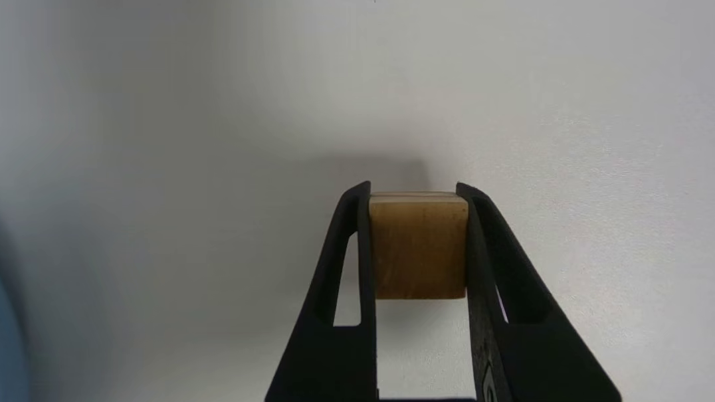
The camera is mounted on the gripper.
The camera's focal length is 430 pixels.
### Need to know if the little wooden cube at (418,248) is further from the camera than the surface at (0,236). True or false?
False.

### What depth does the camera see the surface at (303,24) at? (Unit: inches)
6

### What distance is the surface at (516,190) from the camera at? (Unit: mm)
148

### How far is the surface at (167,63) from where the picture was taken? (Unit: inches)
6

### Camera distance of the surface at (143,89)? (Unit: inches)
6

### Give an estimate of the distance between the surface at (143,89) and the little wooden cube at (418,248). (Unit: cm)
11

